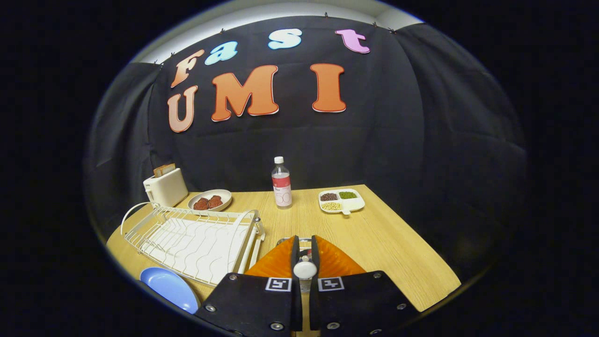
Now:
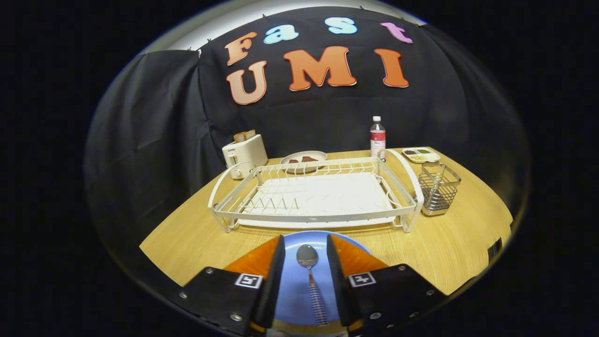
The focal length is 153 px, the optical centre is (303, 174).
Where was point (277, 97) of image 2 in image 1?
[203, 126]
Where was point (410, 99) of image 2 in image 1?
[345, 127]
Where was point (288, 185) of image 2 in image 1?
[181, 226]
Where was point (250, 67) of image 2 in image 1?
[185, 92]
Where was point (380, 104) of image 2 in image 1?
[306, 135]
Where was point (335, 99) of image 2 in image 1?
[255, 131]
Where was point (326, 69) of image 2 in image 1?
[248, 96]
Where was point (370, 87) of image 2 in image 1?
[296, 114]
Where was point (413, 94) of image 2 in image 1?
[351, 121]
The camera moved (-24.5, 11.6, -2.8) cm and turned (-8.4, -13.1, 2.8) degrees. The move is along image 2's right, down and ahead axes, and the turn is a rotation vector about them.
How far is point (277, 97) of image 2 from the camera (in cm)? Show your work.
Match in image 1: (203, 126)
Lens distortion: too large to triangulate
Depth: about 70.6 cm
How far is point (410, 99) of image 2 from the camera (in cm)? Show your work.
Match in image 1: (345, 127)
Lens distortion: too large to triangulate
Depth: about 55.6 cm
